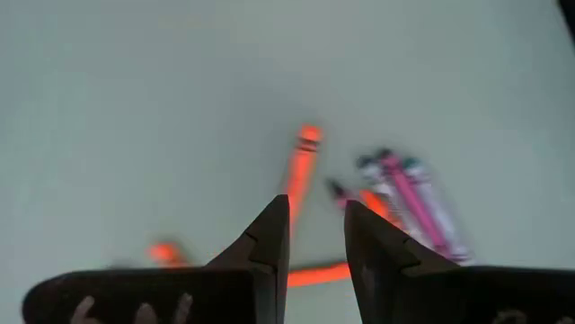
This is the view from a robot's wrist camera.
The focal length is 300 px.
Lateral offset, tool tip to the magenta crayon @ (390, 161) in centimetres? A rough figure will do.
3 cm to the right
